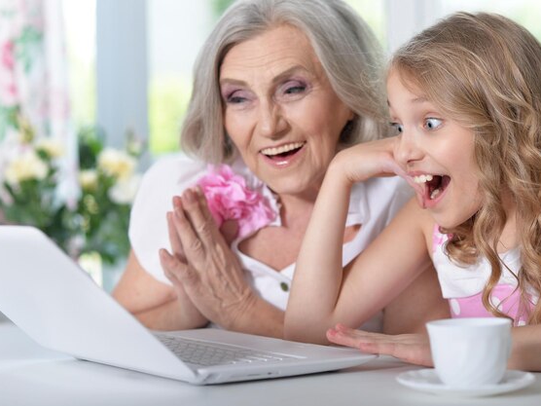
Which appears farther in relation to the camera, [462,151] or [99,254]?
[99,254]

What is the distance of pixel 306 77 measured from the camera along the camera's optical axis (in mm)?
2064

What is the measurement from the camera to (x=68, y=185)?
12.0 ft

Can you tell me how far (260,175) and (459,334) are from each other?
1058mm

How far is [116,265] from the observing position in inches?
144

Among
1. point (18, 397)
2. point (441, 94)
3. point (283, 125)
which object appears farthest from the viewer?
point (283, 125)

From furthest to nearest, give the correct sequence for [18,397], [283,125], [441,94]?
[283,125], [441,94], [18,397]

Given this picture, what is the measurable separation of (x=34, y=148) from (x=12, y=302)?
2.09m

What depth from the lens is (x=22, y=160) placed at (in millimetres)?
3416

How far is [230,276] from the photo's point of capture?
2074mm

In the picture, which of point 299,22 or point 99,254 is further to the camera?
point 99,254

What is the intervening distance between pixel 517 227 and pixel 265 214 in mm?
674

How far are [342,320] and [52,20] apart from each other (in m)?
2.26

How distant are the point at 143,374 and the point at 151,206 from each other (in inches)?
40.0

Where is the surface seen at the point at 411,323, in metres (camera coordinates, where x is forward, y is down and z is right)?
(2.02, 0.25, 0.29)

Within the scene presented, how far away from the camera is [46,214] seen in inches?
136

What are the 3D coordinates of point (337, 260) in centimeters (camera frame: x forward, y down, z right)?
(184, 11, 12)

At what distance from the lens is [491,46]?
1.59m

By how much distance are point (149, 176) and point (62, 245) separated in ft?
4.14

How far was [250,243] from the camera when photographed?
7.19 ft

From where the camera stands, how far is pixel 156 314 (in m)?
2.22

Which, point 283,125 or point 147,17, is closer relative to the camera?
point 283,125

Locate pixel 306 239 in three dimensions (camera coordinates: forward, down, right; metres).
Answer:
(1.86, 0.07, 0.07)
